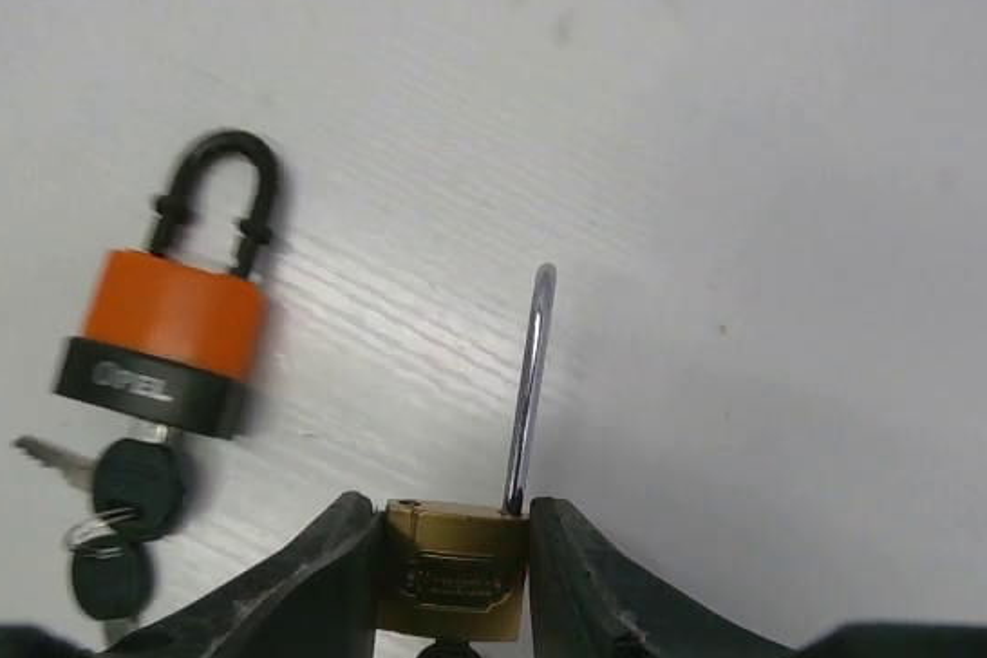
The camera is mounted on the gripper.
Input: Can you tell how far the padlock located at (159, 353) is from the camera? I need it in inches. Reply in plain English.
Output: In camera coordinates, the padlock located at (159, 353) has a depth of 7.0 inches.
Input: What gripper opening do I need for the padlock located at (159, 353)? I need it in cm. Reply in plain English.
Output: The padlock located at (159, 353) measures 4.2 centimeters across.
